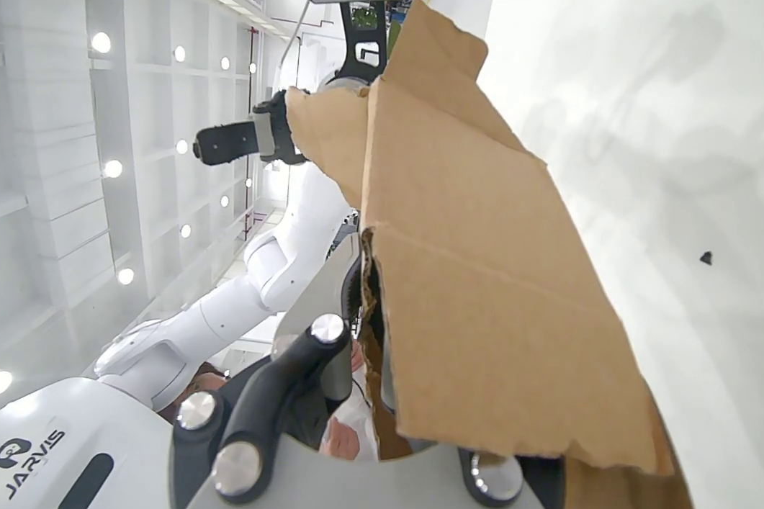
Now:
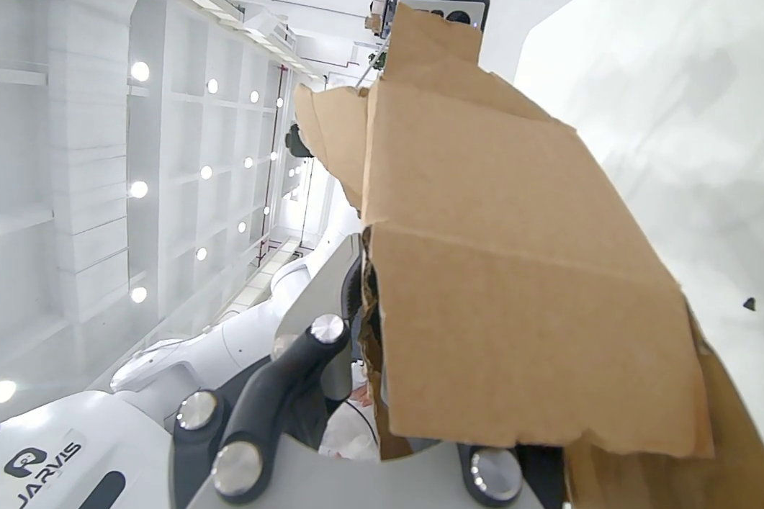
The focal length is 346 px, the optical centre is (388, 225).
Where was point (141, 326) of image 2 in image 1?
[132, 307]
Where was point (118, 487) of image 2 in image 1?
[106, 468]
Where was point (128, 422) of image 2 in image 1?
[112, 405]
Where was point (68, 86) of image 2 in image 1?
[27, 64]
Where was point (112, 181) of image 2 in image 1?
[84, 161]
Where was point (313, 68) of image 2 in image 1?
[285, 28]
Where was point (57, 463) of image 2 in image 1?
[42, 451]
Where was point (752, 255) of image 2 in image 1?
[718, 210]
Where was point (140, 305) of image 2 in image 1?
[129, 287]
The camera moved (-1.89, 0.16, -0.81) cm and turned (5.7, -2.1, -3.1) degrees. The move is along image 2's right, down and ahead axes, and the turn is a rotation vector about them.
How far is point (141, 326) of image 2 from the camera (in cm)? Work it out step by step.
In image 1: (132, 307)
Lens distortion: too large to triangulate
Estimated depth ≈ 460.2 cm
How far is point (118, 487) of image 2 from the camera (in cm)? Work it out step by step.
In image 1: (106, 468)
Lens distortion: too large to triangulate
Estimated depth ≈ 30.9 cm
